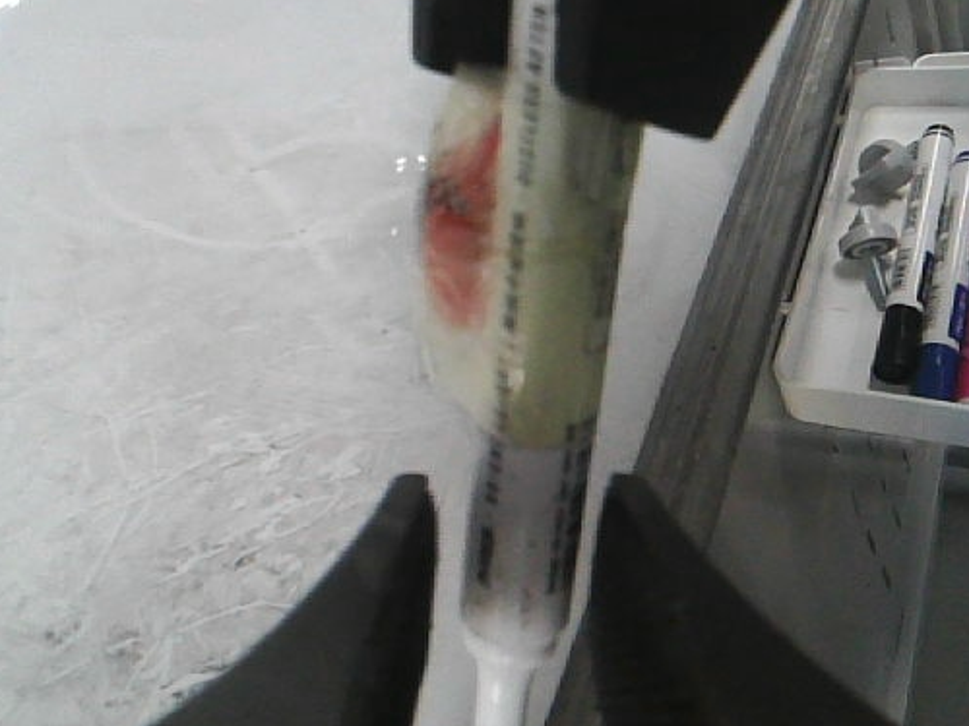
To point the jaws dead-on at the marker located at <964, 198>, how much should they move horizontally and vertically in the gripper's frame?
Right by 212 mm and down by 52 mm.

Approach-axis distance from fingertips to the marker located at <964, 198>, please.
328 mm.

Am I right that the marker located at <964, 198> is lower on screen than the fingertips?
No.

